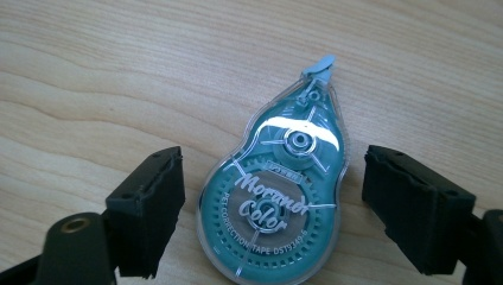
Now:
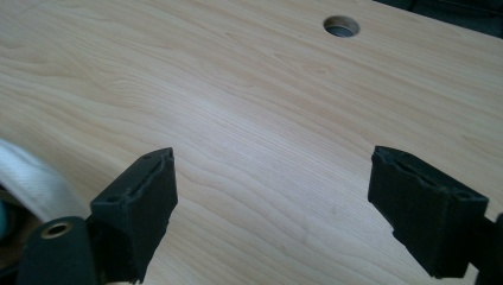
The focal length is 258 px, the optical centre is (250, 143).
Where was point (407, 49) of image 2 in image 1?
out of view
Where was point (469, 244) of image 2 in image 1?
on the gripper
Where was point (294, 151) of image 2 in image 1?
[248, 20]
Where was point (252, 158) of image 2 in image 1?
[170, 51]
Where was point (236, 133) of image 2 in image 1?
[133, 11]
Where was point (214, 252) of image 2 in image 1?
hidden
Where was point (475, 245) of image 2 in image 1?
on the gripper
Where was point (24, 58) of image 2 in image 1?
out of view
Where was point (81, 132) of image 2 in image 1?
out of view
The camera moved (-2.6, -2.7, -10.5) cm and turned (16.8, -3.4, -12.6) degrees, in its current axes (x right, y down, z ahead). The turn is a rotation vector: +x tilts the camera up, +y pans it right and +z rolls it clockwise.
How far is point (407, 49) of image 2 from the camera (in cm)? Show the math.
Match in image 1: out of view, so can't triangulate
Depth ≈ 31.8 cm
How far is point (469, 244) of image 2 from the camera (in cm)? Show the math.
Match in image 1: it moves with the camera, so can't triangulate
Depth ≈ 6.6 cm
